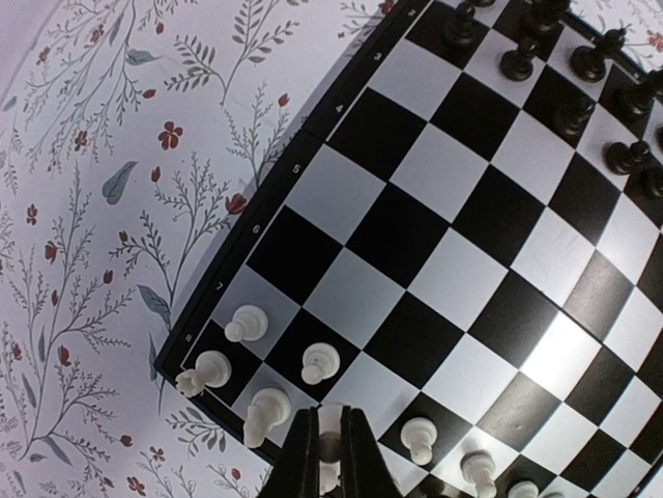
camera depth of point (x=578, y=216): 12.9 cm
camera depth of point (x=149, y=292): 18.0 cm
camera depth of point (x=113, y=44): 19.3 cm
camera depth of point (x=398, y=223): 14.3 cm
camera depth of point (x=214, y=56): 17.7 cm
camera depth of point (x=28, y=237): 20.3 cm
